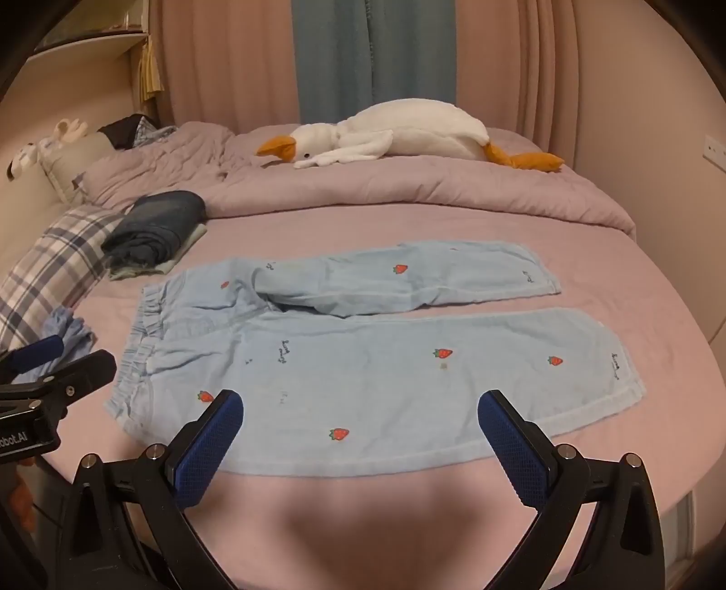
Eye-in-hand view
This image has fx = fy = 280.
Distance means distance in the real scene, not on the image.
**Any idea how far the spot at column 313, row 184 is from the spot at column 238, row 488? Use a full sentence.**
The spot at column 313, row 184 and the spot at column 238, row 488 sit about 569 mm from each other.

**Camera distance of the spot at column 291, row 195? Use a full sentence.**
The image puts the spot at column 291, row 195 at a depth of 569 mm.

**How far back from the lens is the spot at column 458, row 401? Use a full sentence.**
The spot at column 458, row 401 has a depth from the camera of 242 mm.

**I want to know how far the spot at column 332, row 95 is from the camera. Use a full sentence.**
The camera is separated from the spot at column 332, row 95 by 994 mm.

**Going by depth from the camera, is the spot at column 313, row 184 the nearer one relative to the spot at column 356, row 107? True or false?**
true

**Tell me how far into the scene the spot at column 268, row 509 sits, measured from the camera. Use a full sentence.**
In camera coordinates, the spot at column 268, row 509 has a depth of 181 mm.

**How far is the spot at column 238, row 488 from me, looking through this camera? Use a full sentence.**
The camera depth at the spot at column 238, row 488 is 192 mm.

